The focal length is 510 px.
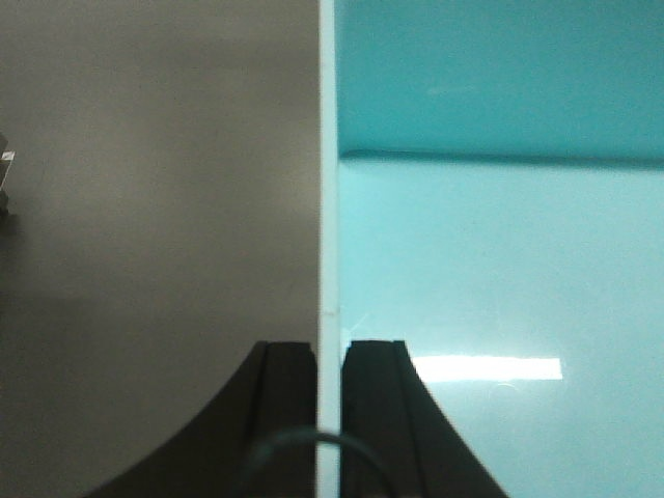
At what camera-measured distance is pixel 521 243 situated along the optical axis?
0.34 m

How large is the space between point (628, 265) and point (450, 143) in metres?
0.16

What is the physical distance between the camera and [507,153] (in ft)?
1.49

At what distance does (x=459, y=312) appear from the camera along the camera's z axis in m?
0.27

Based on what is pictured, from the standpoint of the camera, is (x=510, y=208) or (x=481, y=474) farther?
(x=510, y=208)

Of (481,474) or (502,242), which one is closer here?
(481,474)

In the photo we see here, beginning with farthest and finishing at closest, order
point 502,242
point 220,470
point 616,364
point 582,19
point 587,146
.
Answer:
point 587,146 → point 502,242 → point 616,364 → point 582,19 → point 220,470

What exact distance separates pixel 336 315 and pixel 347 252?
0.757 ft

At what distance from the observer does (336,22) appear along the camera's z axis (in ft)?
0.58

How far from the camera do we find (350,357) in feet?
0.32

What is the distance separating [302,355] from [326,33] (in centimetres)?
8.3

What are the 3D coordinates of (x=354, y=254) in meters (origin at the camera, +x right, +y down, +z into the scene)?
(0.021, 0.018, 0.325)

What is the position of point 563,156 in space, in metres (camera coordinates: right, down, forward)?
(0.219, -0.064, 0.468)

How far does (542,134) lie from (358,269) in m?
0.18

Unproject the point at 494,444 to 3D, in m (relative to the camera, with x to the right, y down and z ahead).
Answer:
(0.070, 0.088, 0.209)

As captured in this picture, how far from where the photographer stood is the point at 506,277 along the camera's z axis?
30.6 centimetres

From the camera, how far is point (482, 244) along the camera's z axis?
0.33 meters

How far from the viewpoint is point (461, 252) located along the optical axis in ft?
1.06

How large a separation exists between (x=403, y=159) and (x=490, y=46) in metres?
0.26

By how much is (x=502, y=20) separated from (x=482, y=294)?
0.498 ft

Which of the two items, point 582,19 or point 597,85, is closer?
point 582,19

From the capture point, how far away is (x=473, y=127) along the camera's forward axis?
35.8 centimetres

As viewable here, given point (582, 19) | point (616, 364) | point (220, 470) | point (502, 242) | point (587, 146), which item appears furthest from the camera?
point (587, 146)
